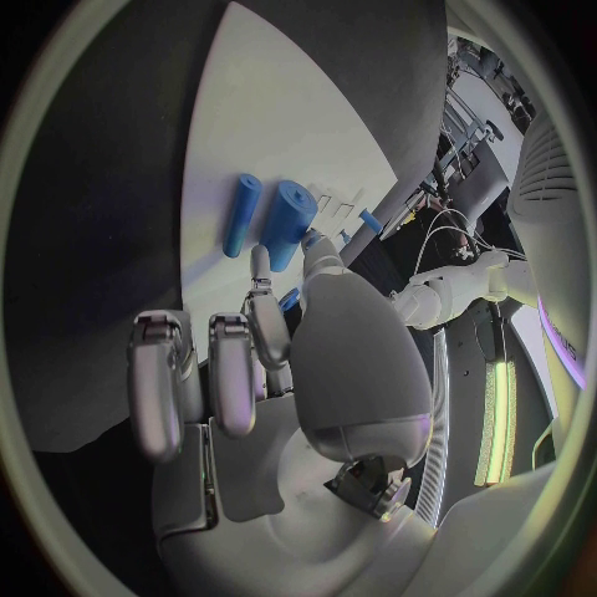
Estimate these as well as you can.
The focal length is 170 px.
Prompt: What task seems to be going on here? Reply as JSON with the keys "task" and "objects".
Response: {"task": "reaching toward or handling objects on a white surface with a robot hand", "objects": ["blue cylinders"]}

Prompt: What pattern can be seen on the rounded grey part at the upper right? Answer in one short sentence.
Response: It has a row of narrow parallel slots, like a vent.

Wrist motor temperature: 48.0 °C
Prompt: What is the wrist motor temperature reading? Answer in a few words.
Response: 48.0 °C

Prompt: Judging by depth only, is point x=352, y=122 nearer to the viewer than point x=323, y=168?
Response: Yes

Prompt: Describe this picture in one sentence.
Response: A fisheye view from a robot's wrist shows its grey hand reaching over a white surface with blue cylinders on it, with robot parts and cables off to the right.

